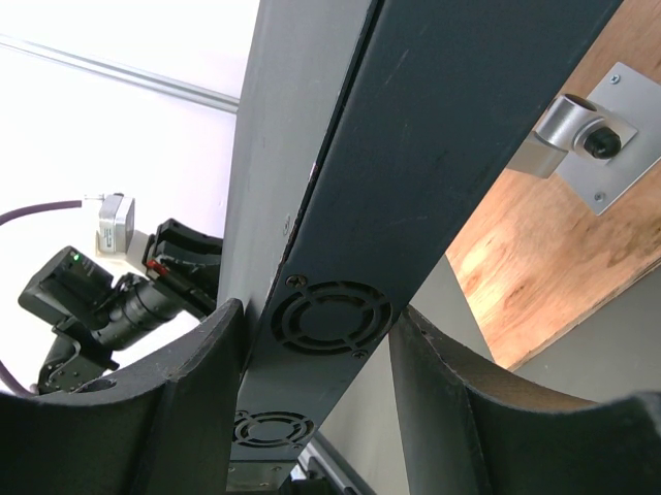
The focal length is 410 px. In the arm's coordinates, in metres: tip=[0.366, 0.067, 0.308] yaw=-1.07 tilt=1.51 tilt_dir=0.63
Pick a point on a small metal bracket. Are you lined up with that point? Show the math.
Small metal bracket: at (625, 92)
Going straight down, the gripper lands at: (320, 305)
Offset right in the picture: about 0.036 m
Offset up in the picture: about 0.232 m
Picture right, in the arm's axes = (cos(yaw), sin(yaw)) = (cos(-1.07), sin(-1.07)) = (0.480, -0.877)
Picture up, in the arm's axes = (-sin(yaw), cos(yaw)) = (0.877, 0.480)
Move = offset right * picture right + offset up * picture up = 0.036 * (0.480, -0.877) + 0.232 * (0.877, 0.480) = (0.221, 0.080) m
Goal = tip + move = (0.366, 0.067) + (0.221, 0.080) = (0.587, 0.147) m
Length of the move = sqrt(0.221^2 + 0.080^2) = 0.235 m
Lined up (within 0.02 m)? 0.235 >= 0.02, so no
